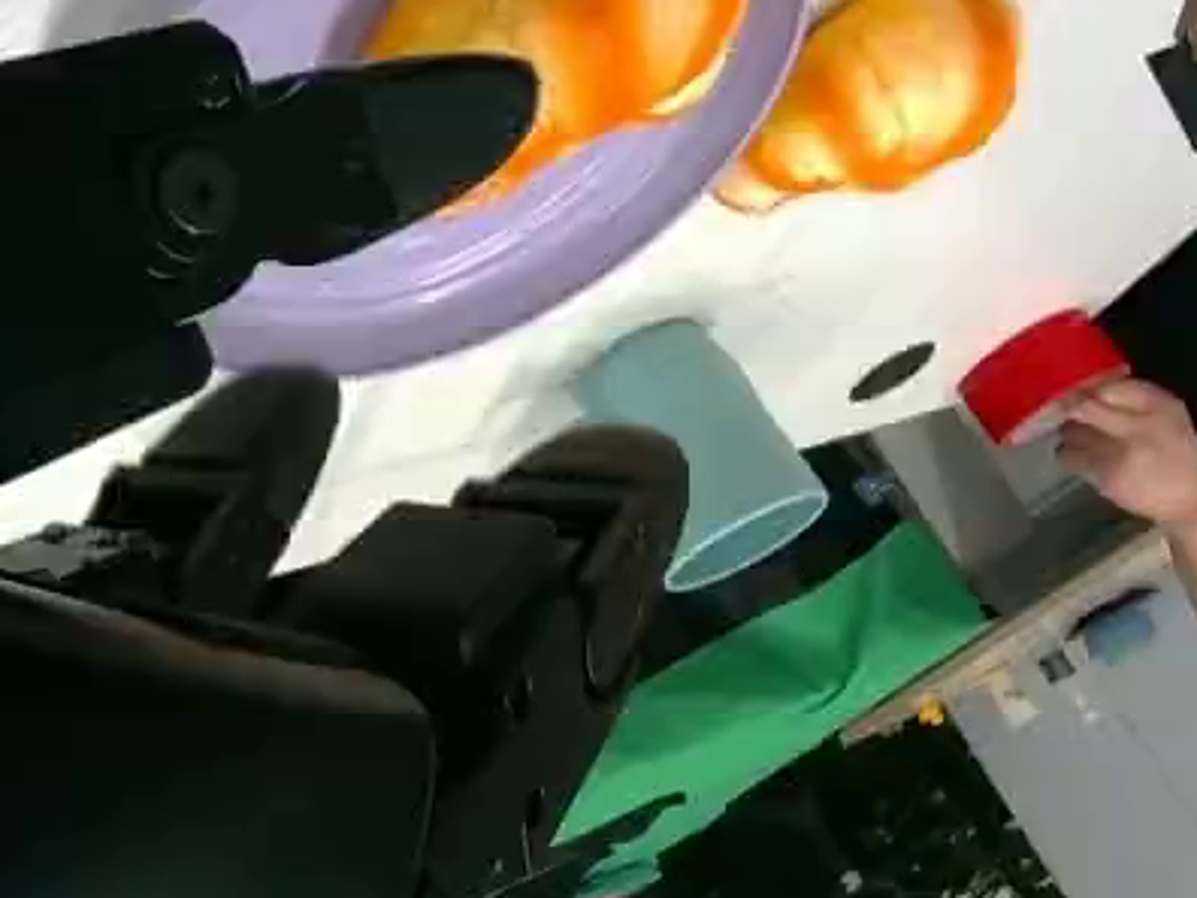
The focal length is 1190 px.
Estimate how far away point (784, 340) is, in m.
0.58
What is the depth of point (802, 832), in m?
2.19
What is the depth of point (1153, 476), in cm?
74.9
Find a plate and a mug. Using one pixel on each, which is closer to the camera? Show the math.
Plate: at (460, 255), depth ~ 37.4 cm
Mug: at (708, 445), depth ~ 47.1 cm
Depths: 37.4 < 47.1
Closer to the camera: plate
